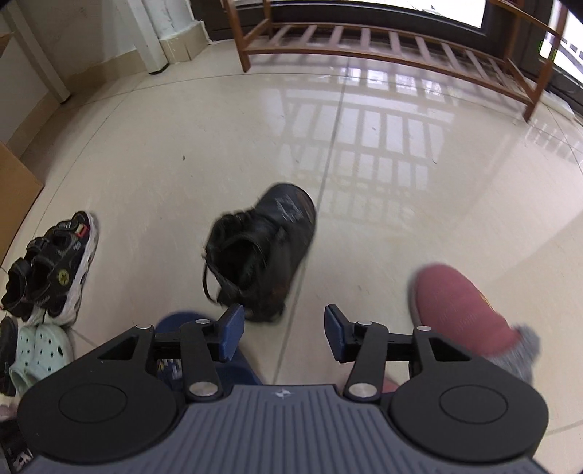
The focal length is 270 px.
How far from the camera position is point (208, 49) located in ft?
2.163

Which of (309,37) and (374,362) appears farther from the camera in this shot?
(309,37)

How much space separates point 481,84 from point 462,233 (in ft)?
1.248

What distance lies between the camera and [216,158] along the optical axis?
41.2cm

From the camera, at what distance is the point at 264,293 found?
0.764ft

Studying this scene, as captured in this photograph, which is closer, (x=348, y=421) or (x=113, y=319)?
(x=348, y=421)

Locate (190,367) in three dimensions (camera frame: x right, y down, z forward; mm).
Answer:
(-25, 34, 65)

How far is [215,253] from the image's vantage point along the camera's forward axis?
0.239 m

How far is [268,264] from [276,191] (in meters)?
0.127

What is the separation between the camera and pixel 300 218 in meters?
0.297

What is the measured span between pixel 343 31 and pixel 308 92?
11.61 inches

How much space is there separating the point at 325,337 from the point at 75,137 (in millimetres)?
832

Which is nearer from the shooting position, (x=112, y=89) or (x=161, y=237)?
(x=161, y=237)

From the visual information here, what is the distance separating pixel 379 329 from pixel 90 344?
39.6cm

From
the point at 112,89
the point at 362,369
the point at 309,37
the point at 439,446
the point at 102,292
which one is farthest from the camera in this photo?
the point at 112,89

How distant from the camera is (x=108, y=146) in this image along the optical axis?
50.2cm

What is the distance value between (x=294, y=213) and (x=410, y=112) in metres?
0.322

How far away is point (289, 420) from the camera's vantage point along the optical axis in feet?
0.154

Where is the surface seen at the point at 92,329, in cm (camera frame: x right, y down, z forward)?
(-28.0, 12.8, 30.9)

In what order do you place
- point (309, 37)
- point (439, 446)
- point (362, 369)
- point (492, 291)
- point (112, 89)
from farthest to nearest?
point (112, 89) → point (309, 37) → point (492, 291) → point (362, 369) → point (439, 446)

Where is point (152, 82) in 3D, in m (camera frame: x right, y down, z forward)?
(-0.376, -0.463, 0.616)

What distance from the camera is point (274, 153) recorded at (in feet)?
1.309

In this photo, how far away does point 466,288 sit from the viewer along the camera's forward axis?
22.6 cm
